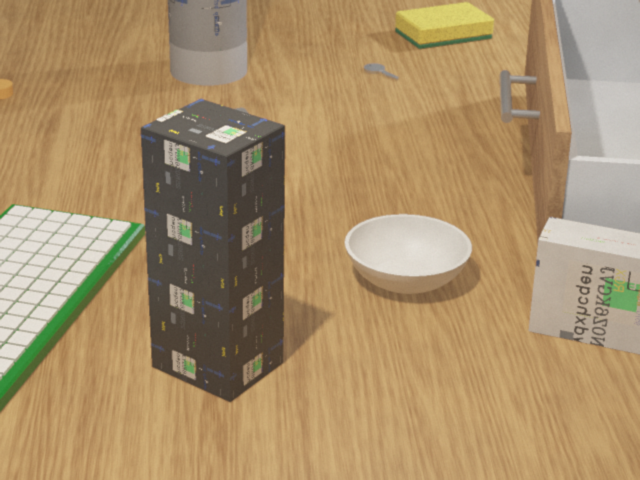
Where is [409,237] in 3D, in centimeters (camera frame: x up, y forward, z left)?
(0.2, 119.7, -7.8)

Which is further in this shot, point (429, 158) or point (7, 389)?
point (429, 158)

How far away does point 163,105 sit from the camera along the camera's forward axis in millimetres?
1484

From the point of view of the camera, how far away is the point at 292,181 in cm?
132.7

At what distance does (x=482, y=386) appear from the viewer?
1029 mm

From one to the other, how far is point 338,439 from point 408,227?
0.924 ft

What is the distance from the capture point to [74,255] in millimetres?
1157

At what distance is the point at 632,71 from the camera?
1.51 m

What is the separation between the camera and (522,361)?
1.06 meters

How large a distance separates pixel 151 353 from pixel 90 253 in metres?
0.16

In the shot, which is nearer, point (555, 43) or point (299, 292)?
point (299, 292)

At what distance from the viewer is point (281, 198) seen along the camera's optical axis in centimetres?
97.8

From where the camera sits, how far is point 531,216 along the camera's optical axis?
127.3 cm

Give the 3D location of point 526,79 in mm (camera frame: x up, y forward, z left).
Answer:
(157, 1336, -201)

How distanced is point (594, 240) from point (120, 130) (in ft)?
1.87

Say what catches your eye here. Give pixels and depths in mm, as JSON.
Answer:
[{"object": "box", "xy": [215, 245], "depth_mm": 948}, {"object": "key", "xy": [378, 70], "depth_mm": 1577}]

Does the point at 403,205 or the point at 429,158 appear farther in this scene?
the point at 429,158

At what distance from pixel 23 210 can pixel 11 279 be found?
0.12 m
